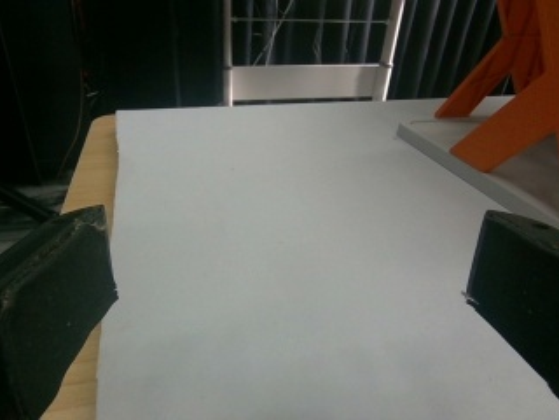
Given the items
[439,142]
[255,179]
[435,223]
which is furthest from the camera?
[439,142]

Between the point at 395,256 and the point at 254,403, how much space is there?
0.116 m

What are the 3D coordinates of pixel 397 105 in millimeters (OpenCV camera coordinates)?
(142, -126, 467)

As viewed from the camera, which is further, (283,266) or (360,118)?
(360,118)

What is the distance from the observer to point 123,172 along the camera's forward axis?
281mm

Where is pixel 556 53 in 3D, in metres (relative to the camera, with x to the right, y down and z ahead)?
(0.156, -0.089, 0.224)

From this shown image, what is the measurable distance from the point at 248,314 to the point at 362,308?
53mm

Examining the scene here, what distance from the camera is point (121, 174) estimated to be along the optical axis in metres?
0.279

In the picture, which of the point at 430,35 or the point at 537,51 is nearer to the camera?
the point at 537,51

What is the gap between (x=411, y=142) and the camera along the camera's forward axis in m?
0.356

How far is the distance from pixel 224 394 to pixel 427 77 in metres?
1.987

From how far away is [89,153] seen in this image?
0.352m

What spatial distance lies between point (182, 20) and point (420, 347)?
1534 millimetres

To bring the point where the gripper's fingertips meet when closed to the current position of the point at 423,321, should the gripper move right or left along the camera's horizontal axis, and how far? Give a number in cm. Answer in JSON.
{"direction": "right", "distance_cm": 6.2}

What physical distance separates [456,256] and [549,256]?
149 mm

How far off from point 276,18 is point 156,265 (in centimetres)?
142.3

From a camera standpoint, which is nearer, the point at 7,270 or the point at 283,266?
the point at 7,270

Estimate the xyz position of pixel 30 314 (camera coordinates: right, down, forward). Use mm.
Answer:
(-41, 17, 59)

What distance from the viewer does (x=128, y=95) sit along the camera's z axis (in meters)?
1.511

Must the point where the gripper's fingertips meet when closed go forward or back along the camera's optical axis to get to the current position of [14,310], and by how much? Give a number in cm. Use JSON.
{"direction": "back", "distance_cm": 5.7}

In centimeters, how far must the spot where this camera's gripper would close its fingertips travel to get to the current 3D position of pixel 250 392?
6.8

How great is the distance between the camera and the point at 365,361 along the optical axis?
15.4 centimetres

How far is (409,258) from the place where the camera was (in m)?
0.213

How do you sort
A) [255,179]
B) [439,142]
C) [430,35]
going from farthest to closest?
[430,35] > [439,142] > [255,179]

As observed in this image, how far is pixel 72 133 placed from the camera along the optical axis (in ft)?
4.912

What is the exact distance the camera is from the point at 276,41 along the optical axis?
1.462 metres

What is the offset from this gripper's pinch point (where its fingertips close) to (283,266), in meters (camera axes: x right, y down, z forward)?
(-0.001, 0.023, 0.087)
